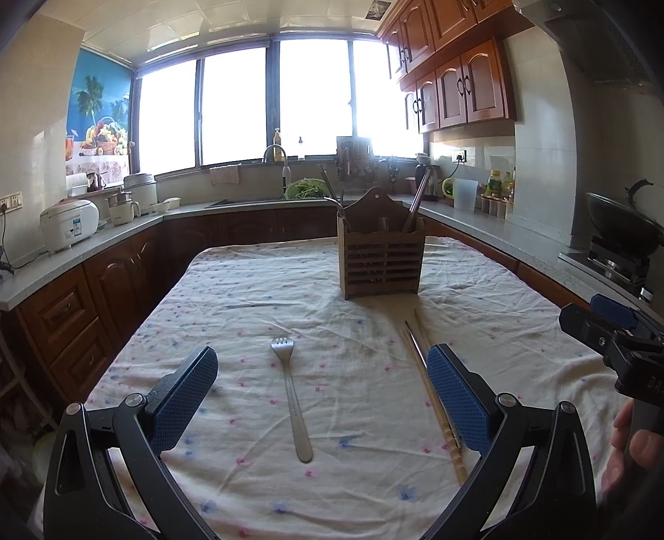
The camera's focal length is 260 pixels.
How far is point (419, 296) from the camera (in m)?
0.433
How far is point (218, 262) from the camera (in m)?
0.624
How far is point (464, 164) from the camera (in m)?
1.453
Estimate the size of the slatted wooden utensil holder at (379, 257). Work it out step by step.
Real span ≈ 19.1 cm
Edge pixels: (379, 188), (383, 293)
Apparent span = √((383 - 379)² + (293 - 188)²) = 105 px
